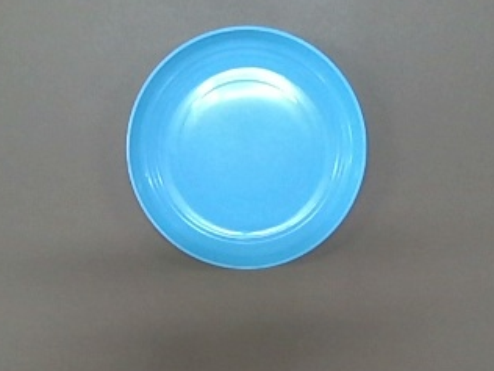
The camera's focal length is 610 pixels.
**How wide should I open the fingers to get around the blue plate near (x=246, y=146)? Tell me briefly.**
The true width of the blue plate near (x=246, y=146) is 19.7 centimetres.

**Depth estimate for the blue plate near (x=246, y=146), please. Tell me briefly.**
Measured from the camera, the blue plate near (x=246, y=146) is 51.6 centimetres away.

